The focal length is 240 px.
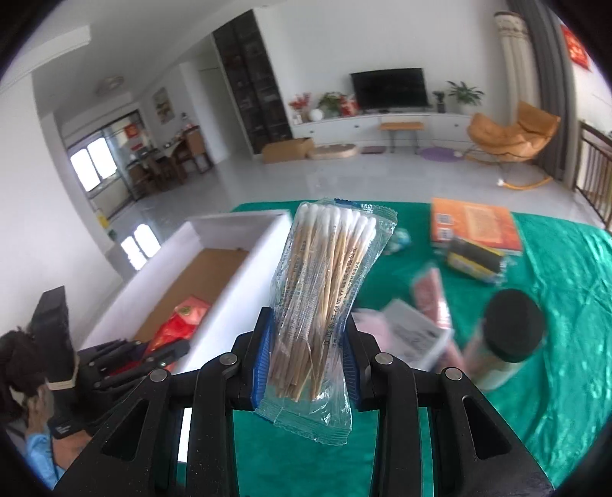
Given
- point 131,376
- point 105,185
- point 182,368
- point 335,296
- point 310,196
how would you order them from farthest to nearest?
point 105,185 → point 310,196 → point 182,368 → point 131,376 → point 335,296

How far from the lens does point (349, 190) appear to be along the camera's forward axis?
6.001 ft

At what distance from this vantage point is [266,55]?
2.217 metres

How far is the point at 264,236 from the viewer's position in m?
0.411

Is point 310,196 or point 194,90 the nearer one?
point 310,196

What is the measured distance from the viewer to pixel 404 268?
38.7 cm

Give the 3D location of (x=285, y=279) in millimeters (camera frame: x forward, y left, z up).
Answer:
(108, 8, -12)

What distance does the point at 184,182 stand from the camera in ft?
11.980

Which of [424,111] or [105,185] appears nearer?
[424,111]

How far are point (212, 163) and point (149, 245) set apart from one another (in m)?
2.256

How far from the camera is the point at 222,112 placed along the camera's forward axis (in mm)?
3618

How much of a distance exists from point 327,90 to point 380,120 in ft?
2.528

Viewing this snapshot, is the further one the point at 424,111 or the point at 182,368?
the point at 424,111

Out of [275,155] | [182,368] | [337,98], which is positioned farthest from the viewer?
[275,155]

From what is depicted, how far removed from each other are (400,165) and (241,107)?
7.982ft

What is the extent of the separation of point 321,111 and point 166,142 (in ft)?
10.074

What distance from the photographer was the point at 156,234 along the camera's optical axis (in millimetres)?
2287

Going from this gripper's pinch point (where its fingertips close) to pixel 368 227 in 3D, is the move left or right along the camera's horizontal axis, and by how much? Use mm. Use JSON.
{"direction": "right", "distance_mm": 29}

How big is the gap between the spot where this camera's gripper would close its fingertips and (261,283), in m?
0.279

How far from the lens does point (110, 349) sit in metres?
0.169

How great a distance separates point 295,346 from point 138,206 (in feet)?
16.042

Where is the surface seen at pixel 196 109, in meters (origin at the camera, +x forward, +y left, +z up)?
(3.225, 1.849, 2.492)

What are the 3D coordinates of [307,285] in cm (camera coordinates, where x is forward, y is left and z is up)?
(10.5, -0.2, -1.5)

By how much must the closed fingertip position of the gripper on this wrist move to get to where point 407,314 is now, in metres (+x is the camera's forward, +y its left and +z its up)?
(0.149, -0.134, -0.043)

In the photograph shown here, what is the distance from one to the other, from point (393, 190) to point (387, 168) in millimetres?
448

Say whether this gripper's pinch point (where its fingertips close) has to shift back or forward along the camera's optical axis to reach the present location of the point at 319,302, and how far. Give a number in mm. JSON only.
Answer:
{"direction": "back", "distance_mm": 27}

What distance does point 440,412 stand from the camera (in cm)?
5.4
